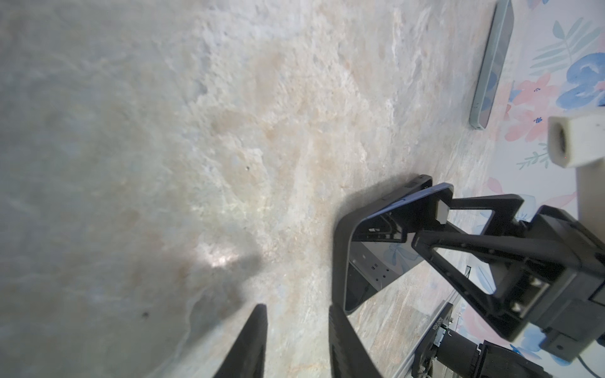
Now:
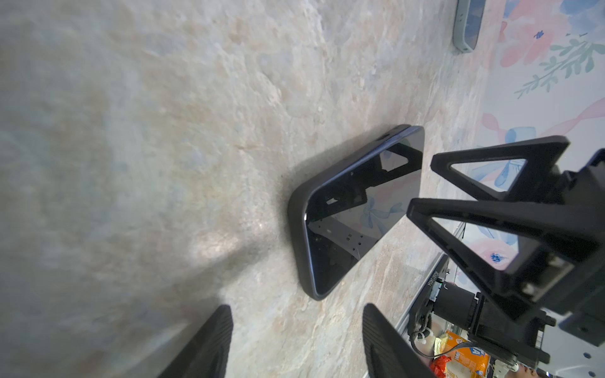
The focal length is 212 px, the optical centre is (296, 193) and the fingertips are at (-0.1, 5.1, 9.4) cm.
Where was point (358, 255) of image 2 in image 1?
[380, 285]
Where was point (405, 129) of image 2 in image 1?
[434, 186]
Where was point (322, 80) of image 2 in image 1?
[388, 147]
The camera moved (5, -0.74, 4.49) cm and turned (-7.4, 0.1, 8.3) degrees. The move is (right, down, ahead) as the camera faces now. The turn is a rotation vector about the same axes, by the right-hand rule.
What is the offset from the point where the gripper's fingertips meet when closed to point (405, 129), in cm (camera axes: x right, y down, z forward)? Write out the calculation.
In image 1: (434, 186)
Lens distortion: small
Corrected for the turn = (434, 186) rotated by (7.4, -0.1, -8.3) degrees = (432, 138)
Disparity in x = 432 - 405 = 27 px
Pixels from centre = 432 - 296 = 136 px
Depth = (focal length * move right - pixels from centre * move ahead) / disparity = (212 * 5 - 136 * 4.49) / 27 = (1060 - 610.64) / 27 = 449.36 / 27 = 16.6 cm
Right of the camera ~ 8.6 cm
Down from the camera ~ -4.7 cm
From the fingertips = (right, down, depth) - fingertips = (8.6, -4.7, 16.6) - (-0.1, 5.1, 9.4) = (8.7, -9.8, 7.2) cm
If I closed now, would that point be between the fingertips? no
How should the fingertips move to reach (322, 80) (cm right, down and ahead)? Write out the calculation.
In image 1: (388, 147)
Lens distortion: small
Corrected for the turn = (388, 147) rotated by (7.4, -0.1, -8.3) degrees = (381, 104)
Disparity in x = 381 - 322 = 59 px
Pixels from centre = 381 - 296 = 85 px
Depth = (focal length * move right - pixels from centre * move ahead) / disparity = (212 * 5 - 85 * 4.49) / 59 = (1060 - 381.65) / 59 = 678.35 / 59 = 11.5 cm
Right of the camera ~ 1.4 cm
Down from the camera ~ -5.8 cm
From the fingertips = (right, down, depth) - fingertips = (1.4, -5.8, 11.5) - (-0.1, 5.1, 9.4) = (1.5, -10.9, 2.1) cm
If I closed now, would that point be between the fingertips? no
